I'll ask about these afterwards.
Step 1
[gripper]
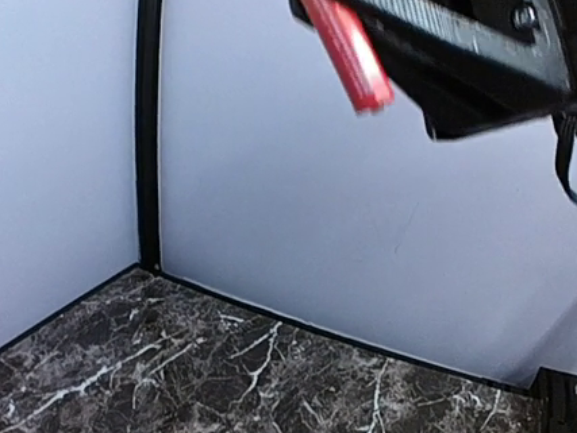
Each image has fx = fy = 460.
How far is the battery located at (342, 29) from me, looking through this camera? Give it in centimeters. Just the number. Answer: 10.1
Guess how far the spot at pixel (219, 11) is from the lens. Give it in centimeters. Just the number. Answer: 66.7
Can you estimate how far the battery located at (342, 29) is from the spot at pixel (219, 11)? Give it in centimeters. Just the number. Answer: 64.2
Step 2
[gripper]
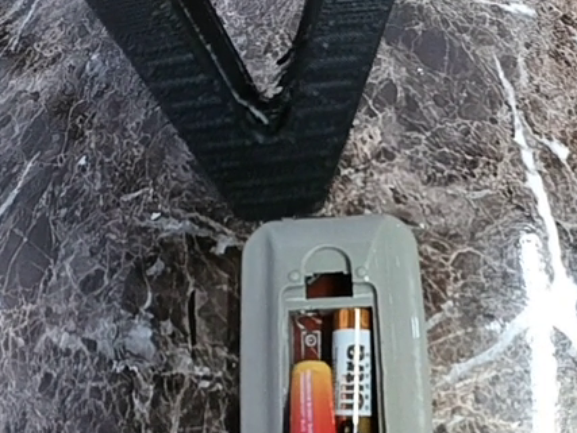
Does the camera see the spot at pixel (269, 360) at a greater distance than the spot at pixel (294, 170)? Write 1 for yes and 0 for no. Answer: 1
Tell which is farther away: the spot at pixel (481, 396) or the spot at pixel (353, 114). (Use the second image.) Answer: spot at pixel (481, 396)
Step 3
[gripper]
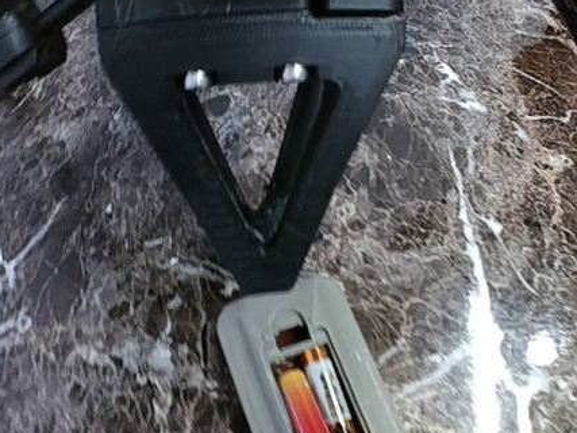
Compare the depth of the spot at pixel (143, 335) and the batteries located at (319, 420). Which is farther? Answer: spot at pixel (143, 335)
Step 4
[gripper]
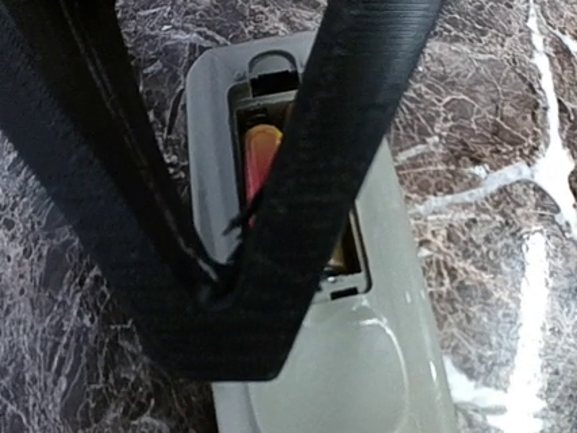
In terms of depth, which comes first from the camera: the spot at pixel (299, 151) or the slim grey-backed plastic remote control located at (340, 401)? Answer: spot at pixel (299, 151)
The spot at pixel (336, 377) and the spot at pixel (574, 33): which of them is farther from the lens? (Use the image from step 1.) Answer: spot at pixel (336, 377)
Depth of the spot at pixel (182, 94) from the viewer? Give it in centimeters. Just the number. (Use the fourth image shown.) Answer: 14.0
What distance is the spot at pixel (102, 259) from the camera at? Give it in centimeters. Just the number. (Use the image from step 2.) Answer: 15.2
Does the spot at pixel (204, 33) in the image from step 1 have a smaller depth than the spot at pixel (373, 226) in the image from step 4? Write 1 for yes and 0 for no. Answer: 0
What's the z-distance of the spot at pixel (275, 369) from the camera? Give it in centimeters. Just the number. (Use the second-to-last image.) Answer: 15.2
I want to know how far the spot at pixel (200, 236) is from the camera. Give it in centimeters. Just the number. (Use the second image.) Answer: 15.0
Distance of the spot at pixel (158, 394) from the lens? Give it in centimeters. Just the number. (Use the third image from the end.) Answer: 13.0
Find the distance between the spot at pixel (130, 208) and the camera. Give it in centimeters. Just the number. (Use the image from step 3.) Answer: 20.9
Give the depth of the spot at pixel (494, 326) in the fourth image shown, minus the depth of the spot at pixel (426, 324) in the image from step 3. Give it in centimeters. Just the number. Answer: -7.4
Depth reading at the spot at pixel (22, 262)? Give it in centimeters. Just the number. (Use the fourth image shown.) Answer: 12.3
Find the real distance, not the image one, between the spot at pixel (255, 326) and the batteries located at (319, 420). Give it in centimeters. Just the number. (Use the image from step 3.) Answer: 4.0
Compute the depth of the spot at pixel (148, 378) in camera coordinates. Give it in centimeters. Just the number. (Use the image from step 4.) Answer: 10.8
